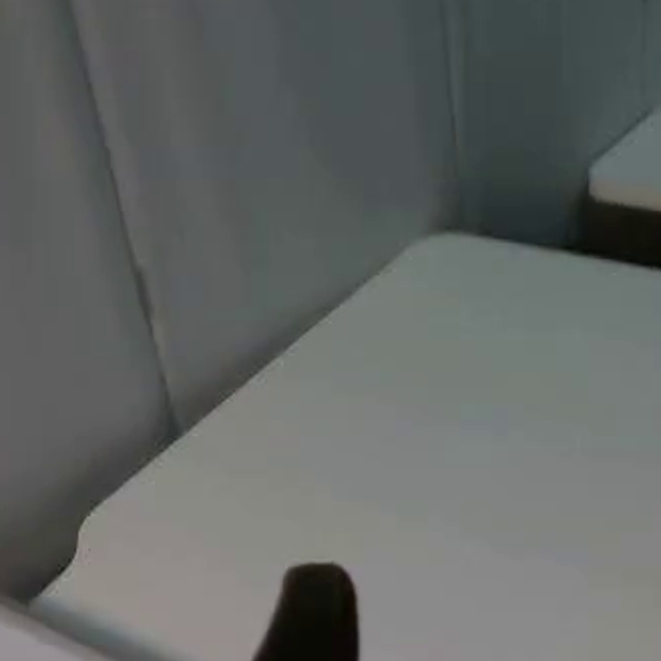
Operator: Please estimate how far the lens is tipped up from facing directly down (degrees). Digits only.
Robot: 58
